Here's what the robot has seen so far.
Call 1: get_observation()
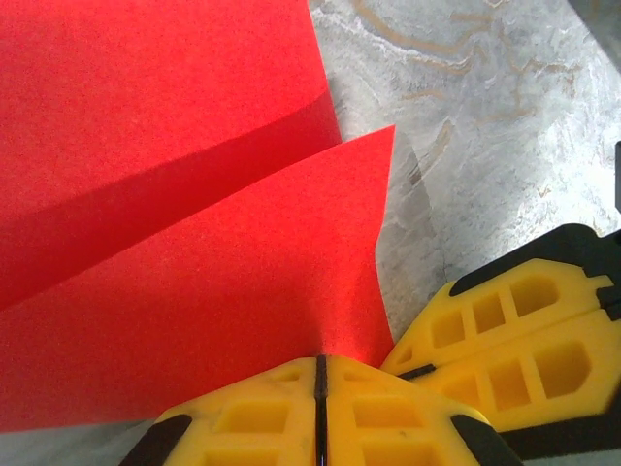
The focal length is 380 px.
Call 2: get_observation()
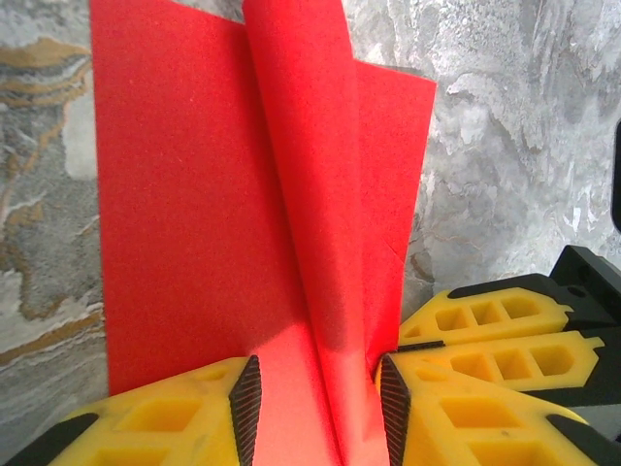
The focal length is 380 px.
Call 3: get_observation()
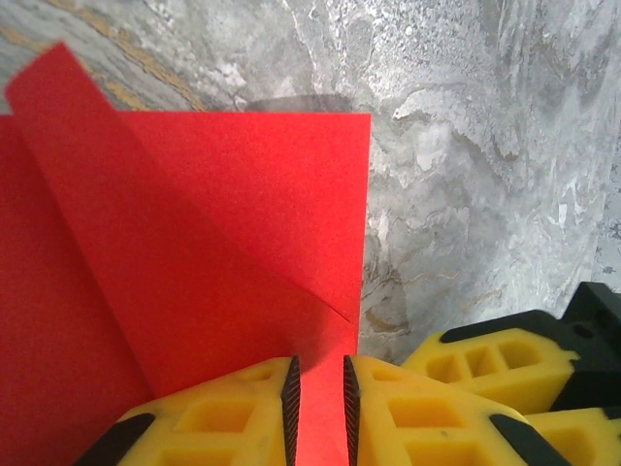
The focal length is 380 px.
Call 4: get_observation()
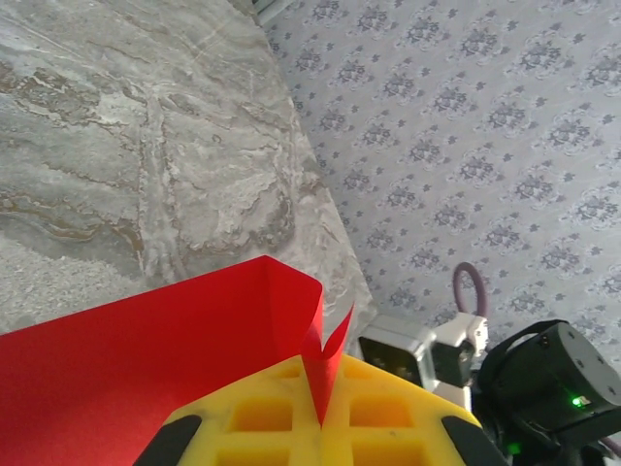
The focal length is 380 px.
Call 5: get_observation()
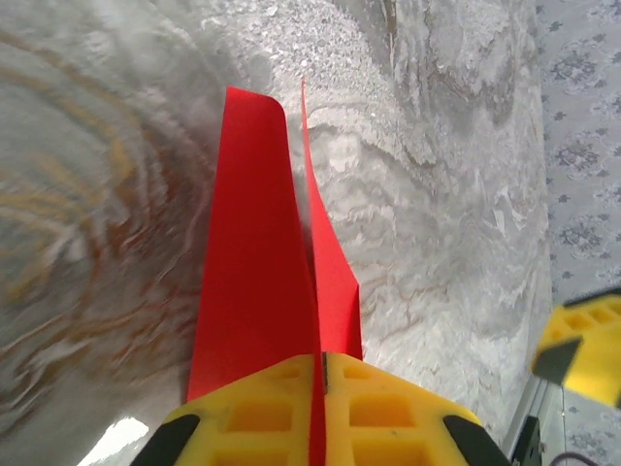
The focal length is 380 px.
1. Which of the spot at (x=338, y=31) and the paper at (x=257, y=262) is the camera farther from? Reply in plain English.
The spot at (x=338, y=31), by depth.
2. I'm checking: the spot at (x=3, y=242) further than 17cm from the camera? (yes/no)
no
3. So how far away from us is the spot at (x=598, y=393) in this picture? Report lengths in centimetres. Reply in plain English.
The depth is 19.0cm.
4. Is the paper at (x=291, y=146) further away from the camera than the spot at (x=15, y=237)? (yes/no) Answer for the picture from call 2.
yes
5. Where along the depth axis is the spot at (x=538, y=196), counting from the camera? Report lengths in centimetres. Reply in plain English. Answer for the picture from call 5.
About 46.2cm.
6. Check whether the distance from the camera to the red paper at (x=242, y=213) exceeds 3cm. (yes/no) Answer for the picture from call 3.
yes
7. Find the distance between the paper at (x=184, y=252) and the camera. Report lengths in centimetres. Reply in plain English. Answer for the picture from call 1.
Around 6.6cm.
